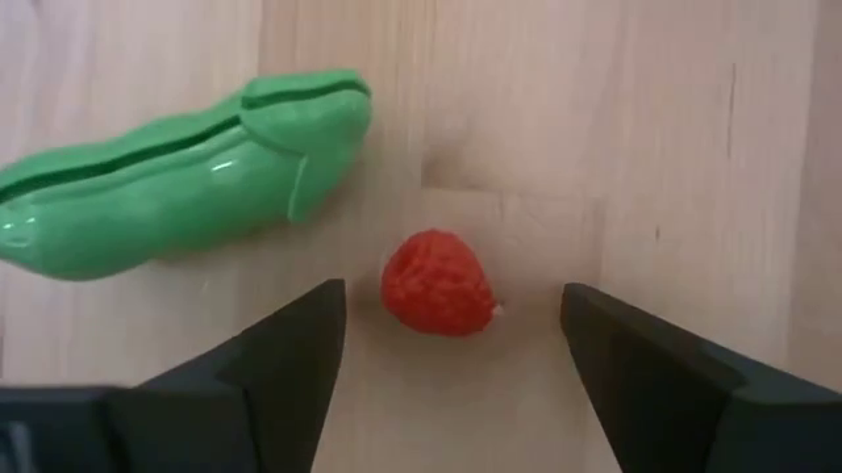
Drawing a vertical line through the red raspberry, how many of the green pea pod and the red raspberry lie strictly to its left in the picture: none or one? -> One
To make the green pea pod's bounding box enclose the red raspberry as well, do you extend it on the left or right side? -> Right
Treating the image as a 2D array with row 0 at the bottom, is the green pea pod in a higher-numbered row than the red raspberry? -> Yes
